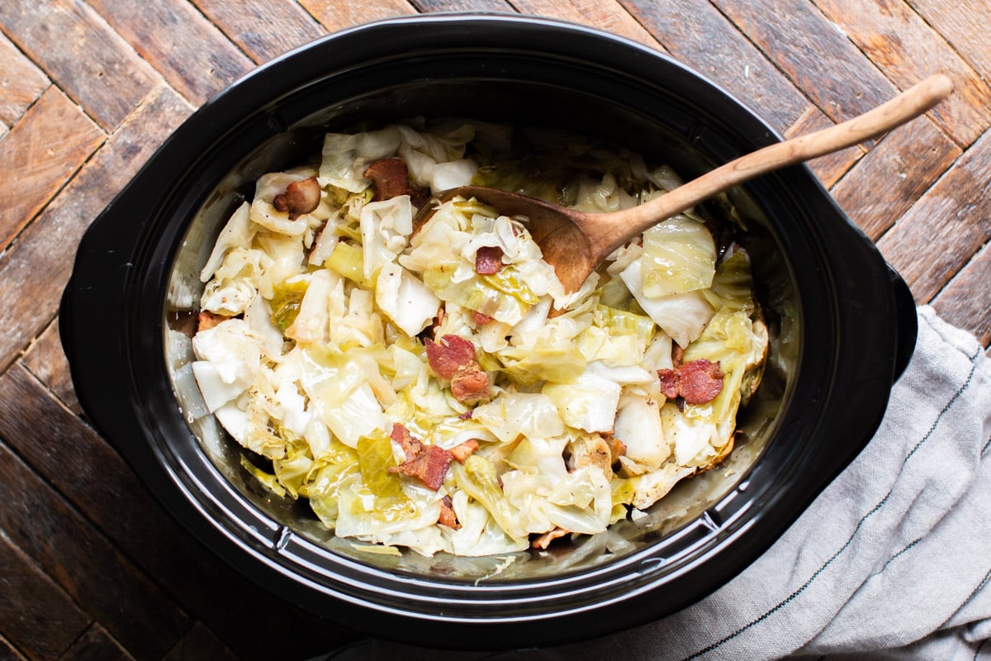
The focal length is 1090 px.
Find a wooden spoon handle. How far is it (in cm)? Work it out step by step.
Position in the image: (781, 158)
Edges: (605, 241), (950, 86)
Size in the image = √((950 − 605)² + (241 − 86)²) = 378 px
True size ≈ 16.2 cm
Distance = focal length × true size ÷ size in the image = 1090 × 16.2 ÷ 378 = 46.7 cm
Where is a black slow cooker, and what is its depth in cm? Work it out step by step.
Position in the image: (512, 86)
Edges: (66, 288), (898, 372)
Size in the image = √((898 − 66)² + (372 − 288)²) = 836 px
True size ≈ 37.6 cm
Distance = focal length × true size ÷ size in the image = 1090 × 37.6 ÷ 836 = 49.0 cm
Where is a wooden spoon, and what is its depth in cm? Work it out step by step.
Position in the image: (615, 229)
Edges: (413, 225), (948, 94)
Size in the image = √((948 − 413)² + (225 − 94)²) = 551 px
True size ≈ 26.4 cm
Distance = focal length × true size ÷ size in the image = 1090 × 26.4 ÷ 551 = 52.2 cm
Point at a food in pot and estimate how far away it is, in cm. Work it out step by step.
Position in the image: (472, 344)
Edges: (199, 324), (762, 363)
Size in the image = √((762 − 199)² + (363 − 324)²) = 564 px
True size ≈ 28.6 cm
Distance = focal length × true size ÷ size in the image = 1090 × 28.6 ÷ 564 = 55.3 cm
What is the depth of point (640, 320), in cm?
56.1
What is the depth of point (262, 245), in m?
0.551
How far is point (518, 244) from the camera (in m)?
0.552
